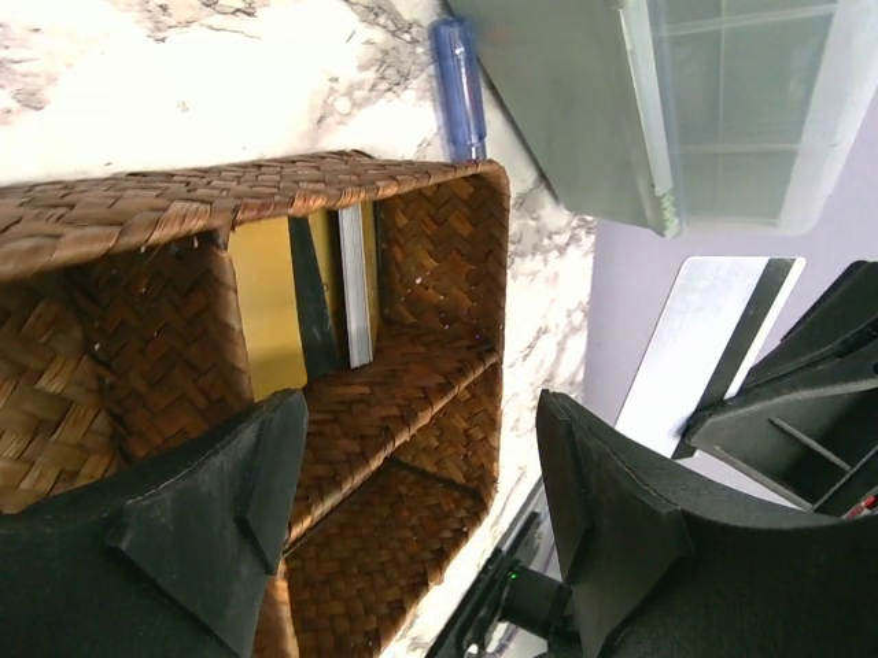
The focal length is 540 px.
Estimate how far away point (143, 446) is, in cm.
17.2
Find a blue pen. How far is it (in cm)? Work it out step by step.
Location: (453, 34)
Endpoints: (442, 91), (480, 86)
Span in pixels = sqrt((480 - 442)^2 + (91 - 86)^2) = 38 px
Actual span: about 2.2 cm
Depth = focal length * actual span / span in pixels = 540 * 2.2 / 38 = 31.3 cm
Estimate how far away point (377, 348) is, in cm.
27.2
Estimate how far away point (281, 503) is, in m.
0.131
